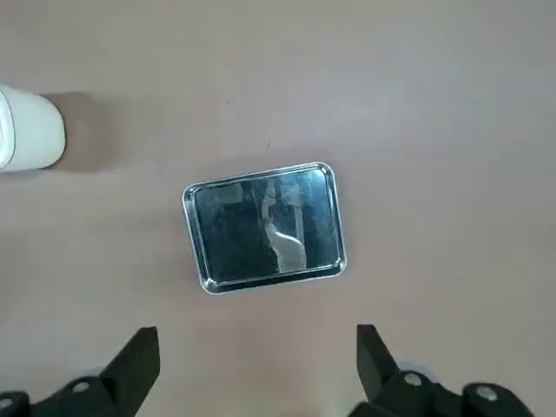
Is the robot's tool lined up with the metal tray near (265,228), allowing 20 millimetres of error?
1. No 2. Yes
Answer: 1. No
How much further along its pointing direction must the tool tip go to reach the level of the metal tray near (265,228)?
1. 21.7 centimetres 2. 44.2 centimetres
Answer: 2. 44.2 centimetres
